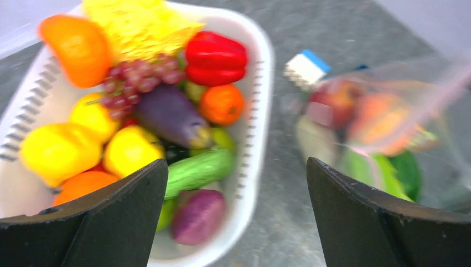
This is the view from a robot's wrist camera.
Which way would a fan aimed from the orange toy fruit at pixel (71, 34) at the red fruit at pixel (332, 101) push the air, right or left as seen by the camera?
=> Right.
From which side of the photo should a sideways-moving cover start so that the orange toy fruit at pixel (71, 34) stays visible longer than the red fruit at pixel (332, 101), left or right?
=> Right.
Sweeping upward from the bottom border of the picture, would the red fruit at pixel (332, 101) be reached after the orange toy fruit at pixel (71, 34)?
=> No.
